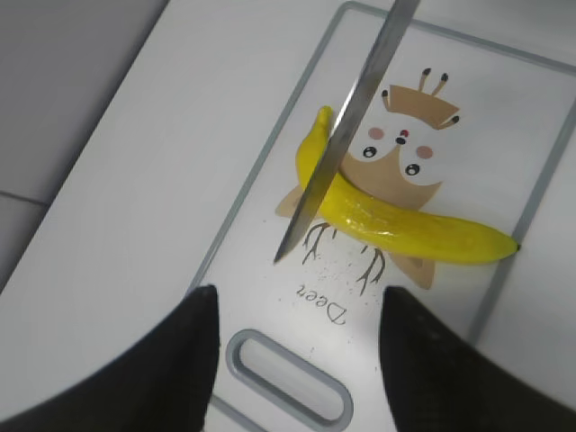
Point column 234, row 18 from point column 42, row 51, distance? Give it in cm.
17.9
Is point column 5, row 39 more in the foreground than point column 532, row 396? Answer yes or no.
no
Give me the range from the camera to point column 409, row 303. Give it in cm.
10.6
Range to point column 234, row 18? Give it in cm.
45.0
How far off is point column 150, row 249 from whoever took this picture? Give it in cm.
41.7
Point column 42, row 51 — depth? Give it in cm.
39.2
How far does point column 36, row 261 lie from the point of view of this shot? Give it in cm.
44.8
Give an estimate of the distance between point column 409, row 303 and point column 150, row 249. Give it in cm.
35.0
